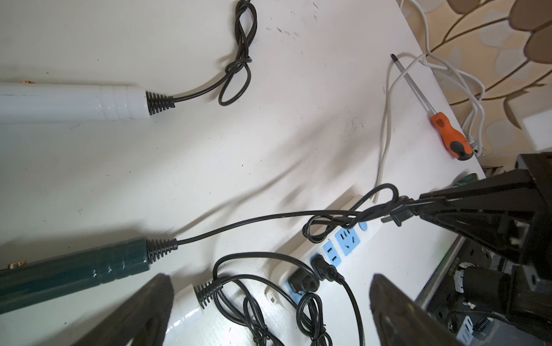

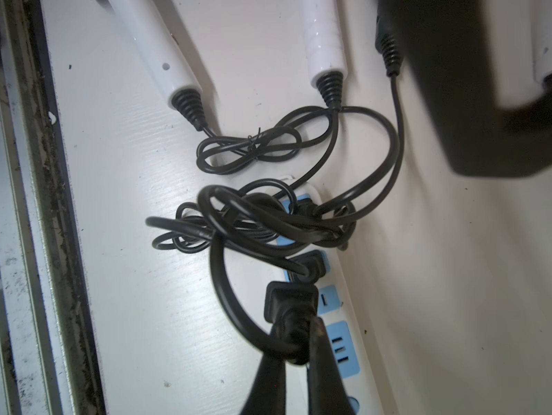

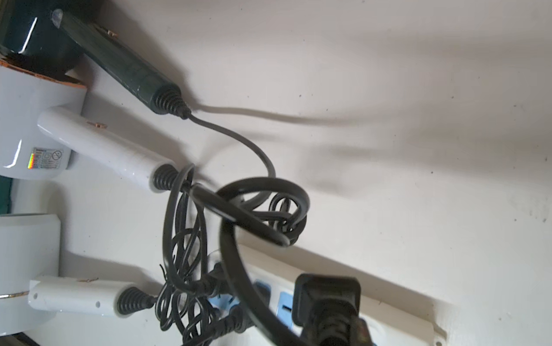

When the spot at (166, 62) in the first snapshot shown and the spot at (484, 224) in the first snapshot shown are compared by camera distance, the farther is the spot at (166, 62) in the first snapshot shown.
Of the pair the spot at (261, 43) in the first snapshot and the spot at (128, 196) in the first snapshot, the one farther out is the spot at (261, 43) in the first snapshot.
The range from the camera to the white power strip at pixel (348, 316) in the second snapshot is sixteen centimetres.
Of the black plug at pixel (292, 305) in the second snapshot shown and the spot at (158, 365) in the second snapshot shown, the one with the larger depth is the spot at (158, 365) in the second snapshot shown.
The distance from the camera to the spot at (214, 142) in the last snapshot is twenty-nine centimetres.
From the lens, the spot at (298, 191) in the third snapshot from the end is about thirty centimetres away.
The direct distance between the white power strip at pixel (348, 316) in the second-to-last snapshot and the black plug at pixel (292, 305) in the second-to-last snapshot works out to nine centimetres.
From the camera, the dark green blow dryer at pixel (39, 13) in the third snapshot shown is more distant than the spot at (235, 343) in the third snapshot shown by seven centimetres.
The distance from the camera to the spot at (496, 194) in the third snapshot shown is seventeen centimetres.
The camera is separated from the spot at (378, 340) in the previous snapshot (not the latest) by nineteen centimetres.
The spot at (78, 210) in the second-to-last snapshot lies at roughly twenty-two centimetres from the camera.
